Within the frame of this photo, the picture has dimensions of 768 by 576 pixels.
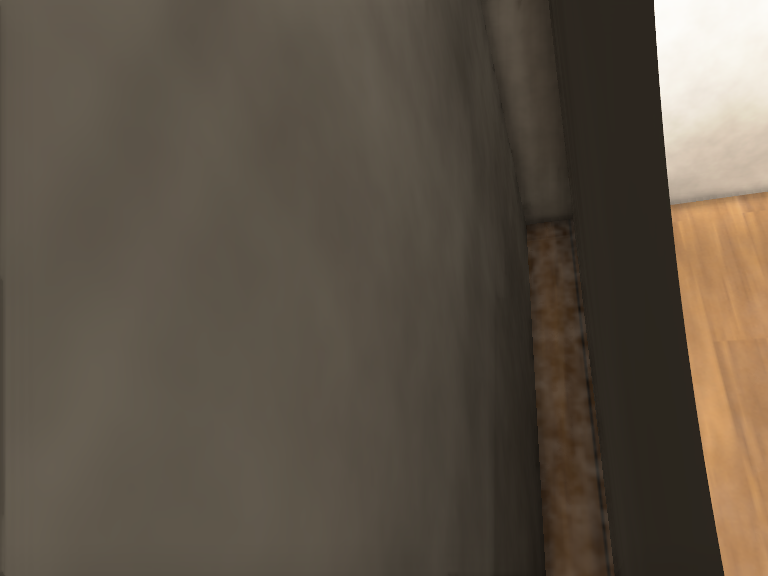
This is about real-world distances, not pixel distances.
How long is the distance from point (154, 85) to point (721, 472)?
133.7cm

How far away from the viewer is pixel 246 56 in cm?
26.5

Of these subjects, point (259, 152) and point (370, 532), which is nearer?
point (259, 152)

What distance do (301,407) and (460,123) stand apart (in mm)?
614

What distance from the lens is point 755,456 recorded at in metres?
1.213

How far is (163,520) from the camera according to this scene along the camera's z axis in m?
0.184

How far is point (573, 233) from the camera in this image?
167.8cm

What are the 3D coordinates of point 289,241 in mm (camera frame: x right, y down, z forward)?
(-45, -22, 285)

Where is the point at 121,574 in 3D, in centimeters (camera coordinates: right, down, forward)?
(-7.2, 7.8, 16.6)

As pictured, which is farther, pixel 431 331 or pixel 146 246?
pixel 431 331

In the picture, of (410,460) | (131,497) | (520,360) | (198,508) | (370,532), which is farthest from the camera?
(520,360)

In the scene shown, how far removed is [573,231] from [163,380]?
161.6 cm

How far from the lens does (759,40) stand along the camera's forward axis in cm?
123.8

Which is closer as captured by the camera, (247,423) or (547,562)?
(247,423)

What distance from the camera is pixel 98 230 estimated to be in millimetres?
171

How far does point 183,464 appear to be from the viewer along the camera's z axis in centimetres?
19.5

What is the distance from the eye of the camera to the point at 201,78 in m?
0.230

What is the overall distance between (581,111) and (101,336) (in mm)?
141

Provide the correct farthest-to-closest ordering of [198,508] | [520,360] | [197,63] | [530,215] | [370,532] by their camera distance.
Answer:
[530,215] > [520,360] > [370,532] > [197,63] > [198,508]

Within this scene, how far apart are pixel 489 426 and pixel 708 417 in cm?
76.8

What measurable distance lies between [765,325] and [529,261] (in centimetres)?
57.3

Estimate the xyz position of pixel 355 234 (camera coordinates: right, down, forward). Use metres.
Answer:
(-0.018, -0.033, 0.373)

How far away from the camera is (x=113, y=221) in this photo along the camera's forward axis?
177 millimetres
